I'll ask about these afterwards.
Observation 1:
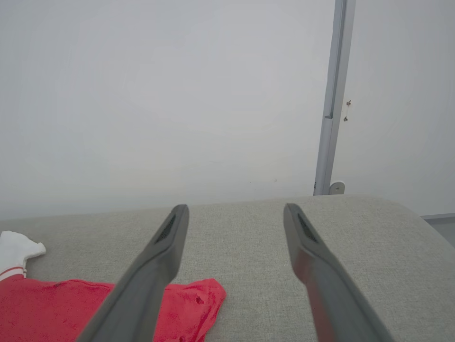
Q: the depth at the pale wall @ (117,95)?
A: Roughly 0.507 m.
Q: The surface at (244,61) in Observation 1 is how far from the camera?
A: Looks like 0.491 m.
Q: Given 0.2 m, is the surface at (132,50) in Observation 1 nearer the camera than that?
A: nope
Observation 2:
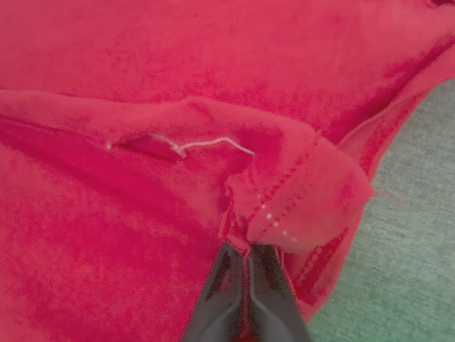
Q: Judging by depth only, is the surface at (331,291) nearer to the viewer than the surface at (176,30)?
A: yep
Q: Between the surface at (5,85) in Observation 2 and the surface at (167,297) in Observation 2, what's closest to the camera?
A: The surface at (167,297) in Observation 2 is closer.
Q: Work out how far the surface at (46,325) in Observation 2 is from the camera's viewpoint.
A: Close to 0.110 m.
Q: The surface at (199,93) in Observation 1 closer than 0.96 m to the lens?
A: yep
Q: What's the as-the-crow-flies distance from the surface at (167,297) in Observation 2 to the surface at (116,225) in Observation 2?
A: They're about 0.032 m apart.
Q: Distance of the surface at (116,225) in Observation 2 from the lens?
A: Depth: 0.118 m.
